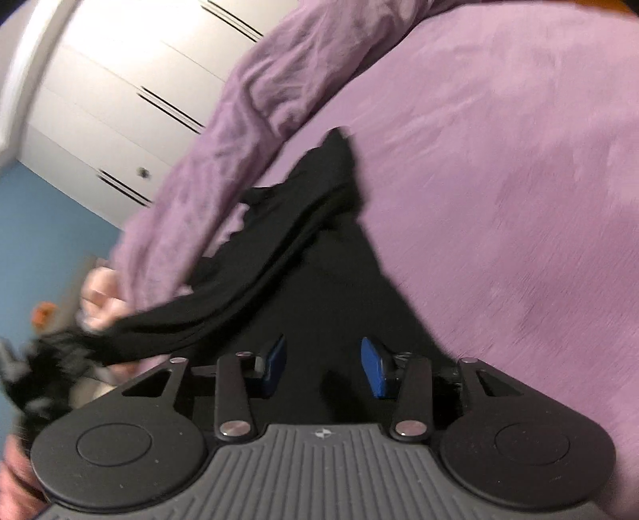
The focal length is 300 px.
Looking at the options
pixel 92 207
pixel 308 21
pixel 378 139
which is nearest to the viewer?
pixel 378 139

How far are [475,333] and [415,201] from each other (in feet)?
0.311

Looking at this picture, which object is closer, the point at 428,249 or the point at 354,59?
the point at 428,249

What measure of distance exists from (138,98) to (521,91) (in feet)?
7.859

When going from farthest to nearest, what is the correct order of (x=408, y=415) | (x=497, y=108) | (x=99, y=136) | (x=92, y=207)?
1. (x=92, y=207)
2. (x=99, y=136)
3. (x=497, y=108)
4. (x=408, y=415)

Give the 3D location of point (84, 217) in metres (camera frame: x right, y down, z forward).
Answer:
(-2.146, -0.485, 1.991)

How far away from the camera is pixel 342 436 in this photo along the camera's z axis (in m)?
0.054

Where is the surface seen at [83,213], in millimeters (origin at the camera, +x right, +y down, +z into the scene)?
(-2176, -533, 1996)

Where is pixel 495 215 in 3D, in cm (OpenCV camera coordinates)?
(7.6, -2.5, 11.6)

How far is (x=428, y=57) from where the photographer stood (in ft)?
0.869

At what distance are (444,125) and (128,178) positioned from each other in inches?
101.29

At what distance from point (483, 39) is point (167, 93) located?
7.252ft

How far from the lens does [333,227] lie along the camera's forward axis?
22.2 centimetres

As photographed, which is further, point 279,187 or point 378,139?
point 279,187

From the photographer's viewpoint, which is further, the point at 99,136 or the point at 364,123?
the point at 99,136

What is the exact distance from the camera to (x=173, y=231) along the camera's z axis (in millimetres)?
717

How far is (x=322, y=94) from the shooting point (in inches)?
18.89

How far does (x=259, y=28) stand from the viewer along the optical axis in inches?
57.81

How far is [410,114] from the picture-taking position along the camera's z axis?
0.235 m

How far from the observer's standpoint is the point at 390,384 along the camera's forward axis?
0.277 ft

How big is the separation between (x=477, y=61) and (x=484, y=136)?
121 mm

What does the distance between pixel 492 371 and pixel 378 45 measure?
53.2 cm

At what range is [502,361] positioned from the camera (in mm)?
88
